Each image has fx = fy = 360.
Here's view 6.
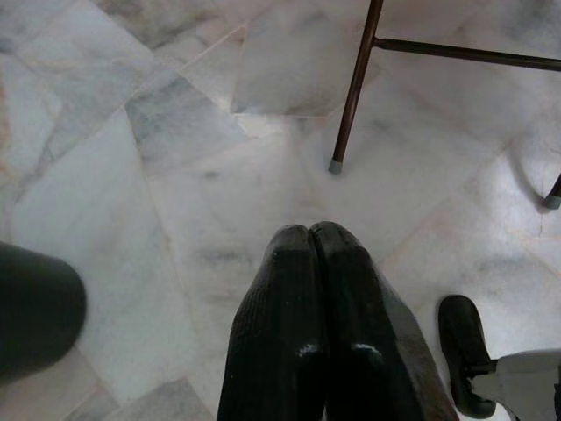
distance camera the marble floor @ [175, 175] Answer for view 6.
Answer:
74.2 cm
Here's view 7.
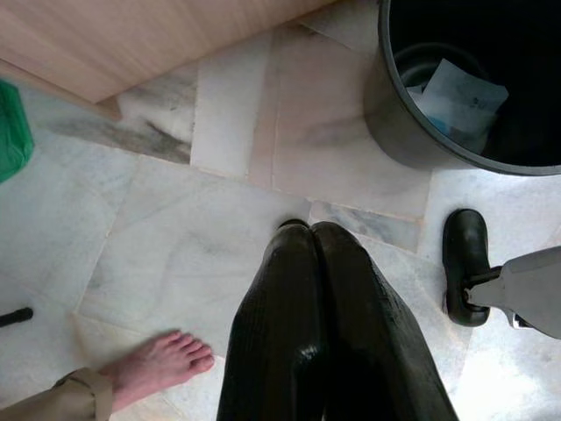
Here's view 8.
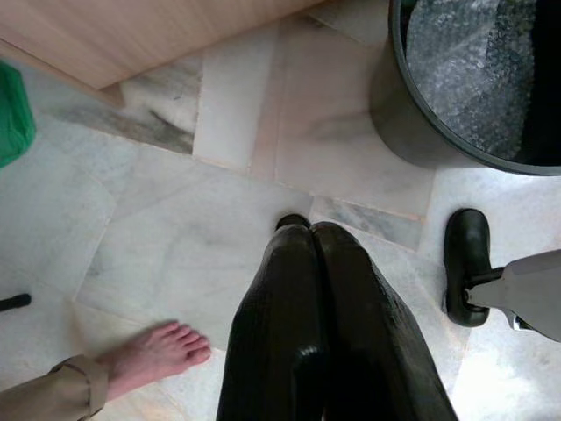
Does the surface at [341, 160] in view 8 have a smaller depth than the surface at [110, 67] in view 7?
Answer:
Nope
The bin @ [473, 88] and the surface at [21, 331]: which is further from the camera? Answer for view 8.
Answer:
The surface at [21, 331]
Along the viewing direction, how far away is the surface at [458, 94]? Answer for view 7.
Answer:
58.2 cm
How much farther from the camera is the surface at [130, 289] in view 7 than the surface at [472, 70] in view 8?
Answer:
14.2 cm
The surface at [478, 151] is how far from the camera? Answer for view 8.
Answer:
33.5 cm
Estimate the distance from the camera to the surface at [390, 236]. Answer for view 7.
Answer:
61.6 cm
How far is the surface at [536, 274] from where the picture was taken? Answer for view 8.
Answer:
37.7 cm
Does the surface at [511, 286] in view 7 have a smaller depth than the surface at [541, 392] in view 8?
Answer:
Yep
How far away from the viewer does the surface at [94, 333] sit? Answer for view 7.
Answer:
65.6 cm
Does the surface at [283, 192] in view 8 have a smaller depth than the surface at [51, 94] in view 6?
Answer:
Yep
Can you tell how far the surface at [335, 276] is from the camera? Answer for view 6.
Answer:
6.7 cm
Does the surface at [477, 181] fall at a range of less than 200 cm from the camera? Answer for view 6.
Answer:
Yep
